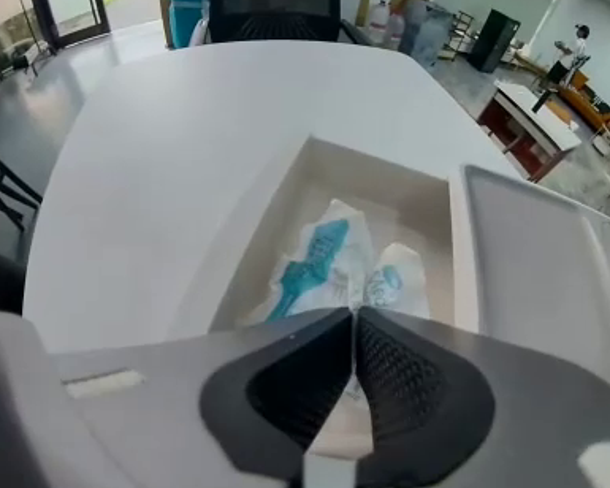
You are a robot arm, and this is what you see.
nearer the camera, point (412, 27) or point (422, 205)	Point (422, 205)
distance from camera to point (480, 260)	0.110 m
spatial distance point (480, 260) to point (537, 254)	0.060 m
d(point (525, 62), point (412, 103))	5.518 m
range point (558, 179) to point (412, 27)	2.543 m
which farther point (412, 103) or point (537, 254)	Point (412, 103)
